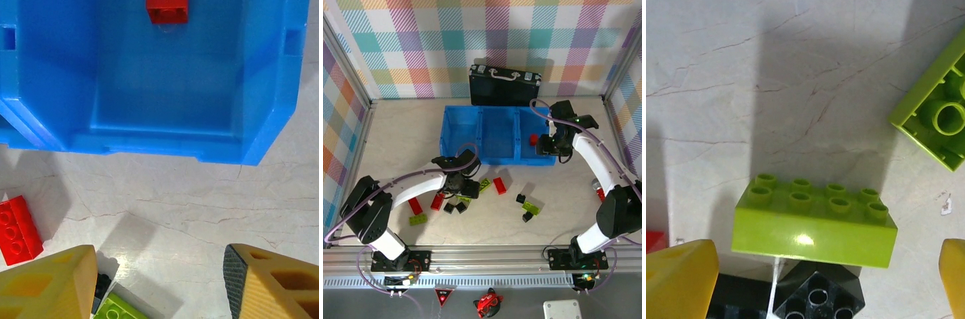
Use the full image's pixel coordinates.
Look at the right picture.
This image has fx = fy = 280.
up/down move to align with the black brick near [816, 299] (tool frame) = 5 cm down
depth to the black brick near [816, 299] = 13 cm
